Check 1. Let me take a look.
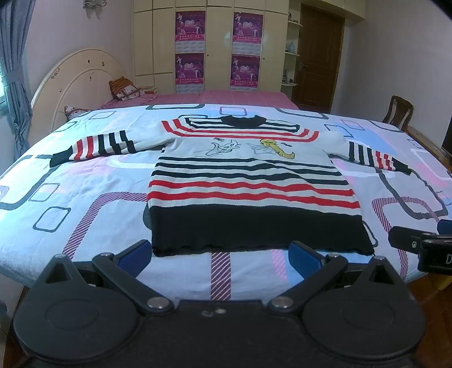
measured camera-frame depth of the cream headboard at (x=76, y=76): 1.169 meters.
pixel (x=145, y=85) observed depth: 2.402 meters.
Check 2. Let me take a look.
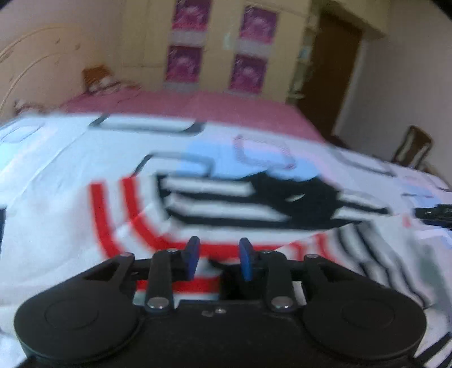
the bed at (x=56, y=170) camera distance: 0.232 meters.
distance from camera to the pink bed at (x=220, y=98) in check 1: 1.805 meters.
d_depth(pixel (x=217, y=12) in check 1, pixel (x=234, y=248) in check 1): 1.640 meters.
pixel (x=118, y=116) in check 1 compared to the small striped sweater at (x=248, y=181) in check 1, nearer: The small striped sweater at (x=248, y=181) in check 1.
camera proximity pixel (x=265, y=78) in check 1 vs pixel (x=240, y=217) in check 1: Pixel (x=240, y=217) in check 1.
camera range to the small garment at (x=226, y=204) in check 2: 0.242 meters.
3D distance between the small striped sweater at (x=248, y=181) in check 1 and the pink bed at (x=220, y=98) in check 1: 1.639 meters.
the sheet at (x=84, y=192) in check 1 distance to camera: 0.358 meters.
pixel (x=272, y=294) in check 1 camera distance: 0.228 meters.
